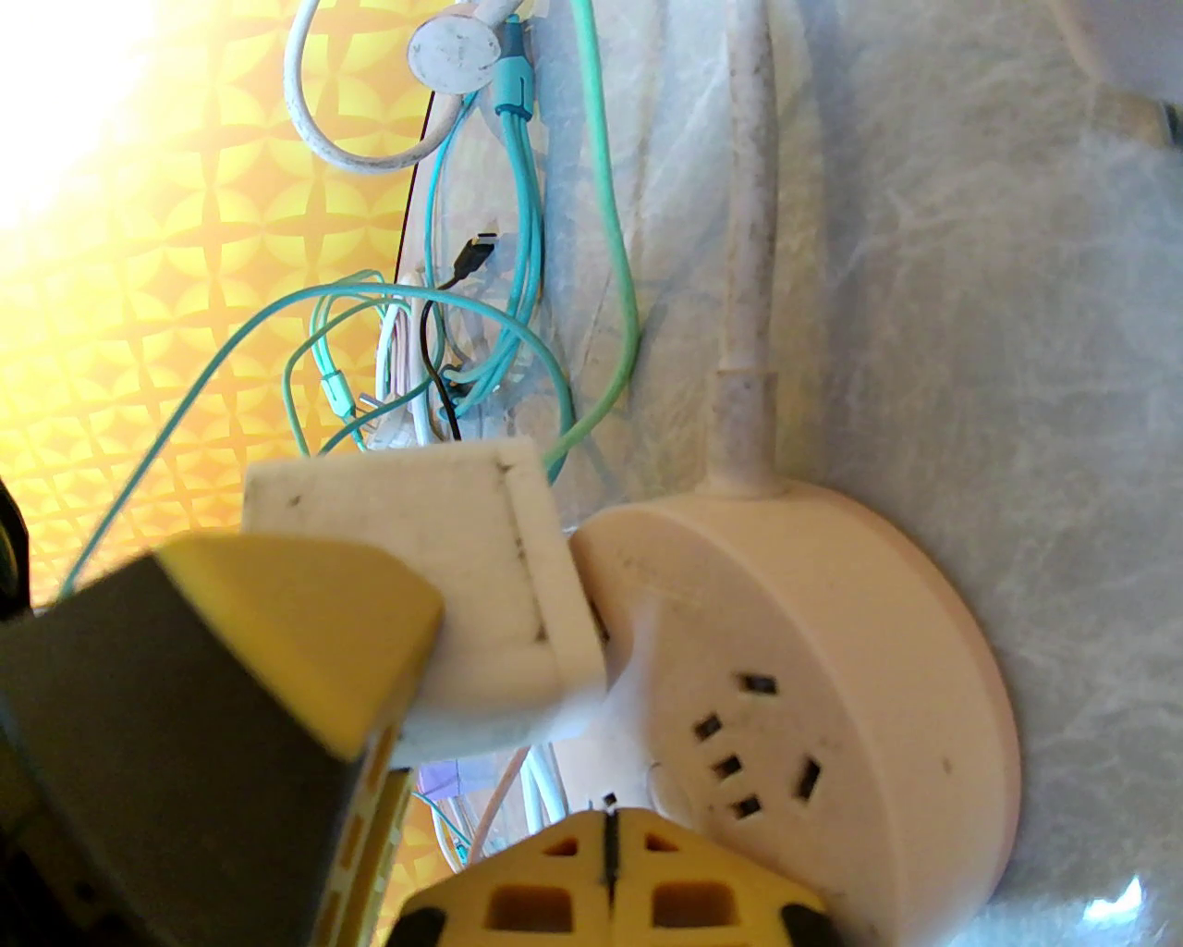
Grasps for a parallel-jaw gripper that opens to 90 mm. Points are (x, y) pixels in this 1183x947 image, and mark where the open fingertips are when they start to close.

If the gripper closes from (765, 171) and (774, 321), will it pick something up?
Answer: No

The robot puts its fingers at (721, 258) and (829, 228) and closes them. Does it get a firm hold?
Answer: Yes

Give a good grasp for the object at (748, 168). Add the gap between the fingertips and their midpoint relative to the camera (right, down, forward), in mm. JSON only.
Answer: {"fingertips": [[688, 194], [863, 155]], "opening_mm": 42, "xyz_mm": [27, -55, 88]}

